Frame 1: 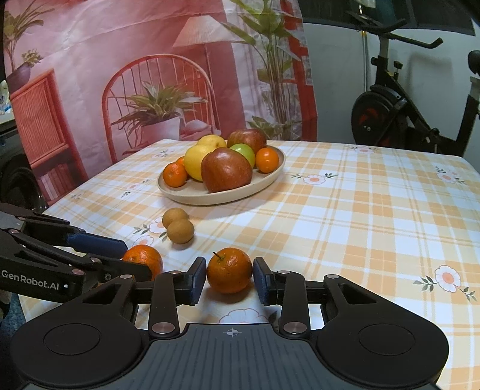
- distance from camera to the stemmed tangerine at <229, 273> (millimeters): 137
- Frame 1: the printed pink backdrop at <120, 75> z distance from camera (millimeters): 593
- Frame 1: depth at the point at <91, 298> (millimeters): 68
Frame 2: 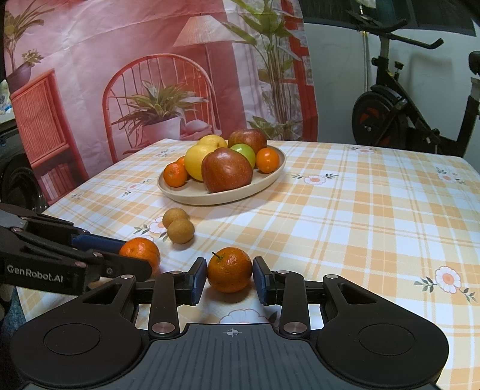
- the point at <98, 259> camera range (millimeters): 127
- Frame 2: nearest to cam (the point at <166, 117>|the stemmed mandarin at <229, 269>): stemmed mandarin at <229, 269>
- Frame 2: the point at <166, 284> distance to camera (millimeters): 86
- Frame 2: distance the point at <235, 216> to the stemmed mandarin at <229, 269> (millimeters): 126
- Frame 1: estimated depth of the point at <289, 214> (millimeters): 242
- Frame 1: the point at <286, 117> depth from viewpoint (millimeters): 919
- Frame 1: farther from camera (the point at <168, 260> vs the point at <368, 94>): point at <368, 94>
